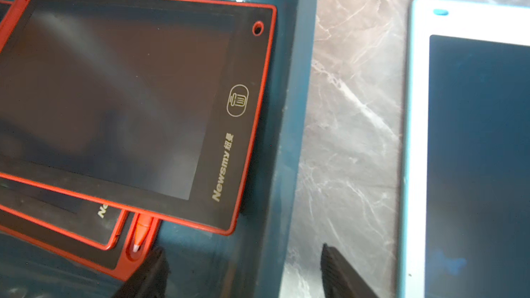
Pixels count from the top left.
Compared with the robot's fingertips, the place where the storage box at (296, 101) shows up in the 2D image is higher.
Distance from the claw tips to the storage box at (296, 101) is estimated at 62 millimeters.
